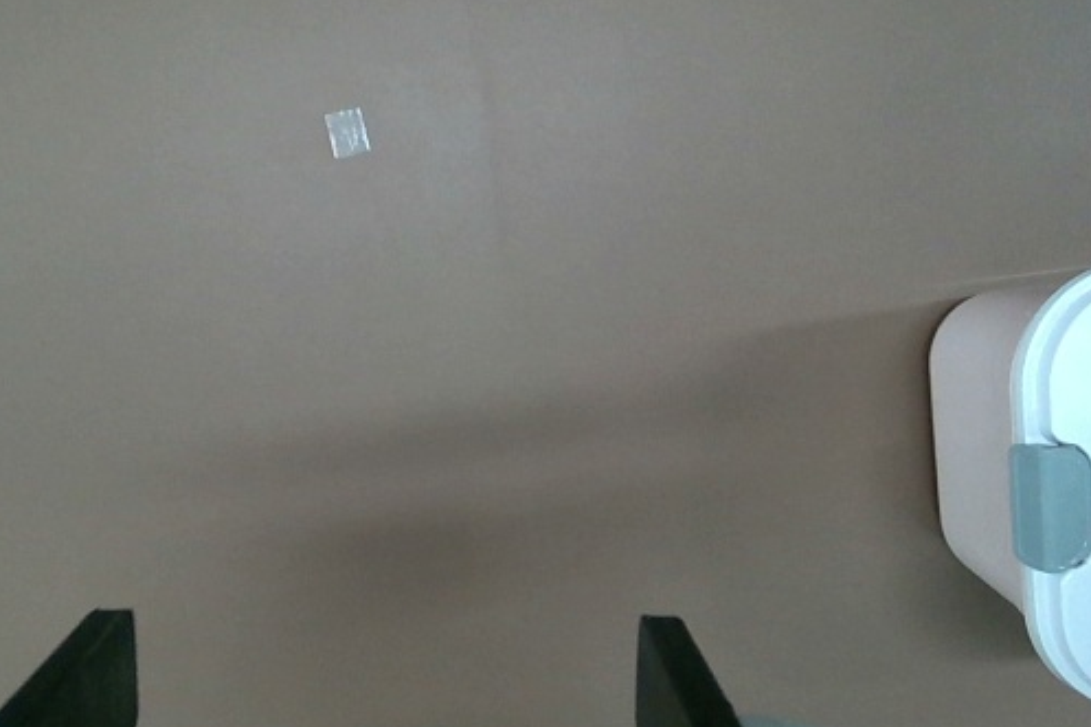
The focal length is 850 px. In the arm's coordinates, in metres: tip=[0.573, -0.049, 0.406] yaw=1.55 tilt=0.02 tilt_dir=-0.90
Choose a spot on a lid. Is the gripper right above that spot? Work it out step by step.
Lid: at (1078, 352)
Spot straight below the gripper: (440, 343)
Gap right in the picture ≈ 0.321 m
Gap up in the picture ≈ 0.009 m
Picture right, in the arm's axes = (cos(yaw), sin(yaw)) = (cos(1.55), sin(1.55)) = (0.021, 1.000)
Picture up, in the arm's axes = (-sin(yaw), cos(yaw)) = (-1.000, 0.021)
Move = gap right × picture right + gap up × picture up = 0.321 × (0.021, 1.000) + 0.009 × (-1.000, 0.021) = (-0.002, 0.321) m
Goal = tip + move = (0.573, -0.049) + (-0.002, 0.321) = (0.571, 0.272) m
Distance to move = √((-0.002)² + 0.321²) = 0.321 m
Lined up (within 0.02 m)? 0.321 ≥ 0.02, so no
